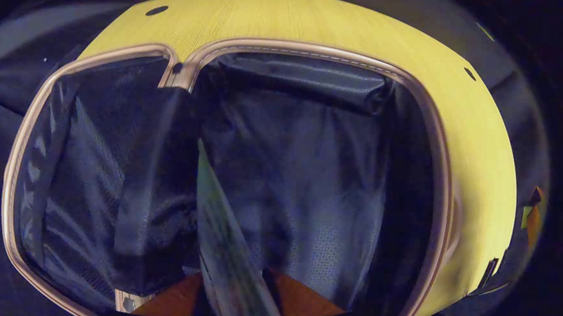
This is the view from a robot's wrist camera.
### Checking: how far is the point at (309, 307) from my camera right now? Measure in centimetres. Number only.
7.6

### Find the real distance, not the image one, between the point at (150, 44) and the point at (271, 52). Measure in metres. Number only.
0.125

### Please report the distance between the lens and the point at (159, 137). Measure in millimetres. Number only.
122

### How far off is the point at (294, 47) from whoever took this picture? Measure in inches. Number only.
6.6

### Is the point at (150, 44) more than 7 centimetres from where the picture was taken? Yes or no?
yes

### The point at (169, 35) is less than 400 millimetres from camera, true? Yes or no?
yes

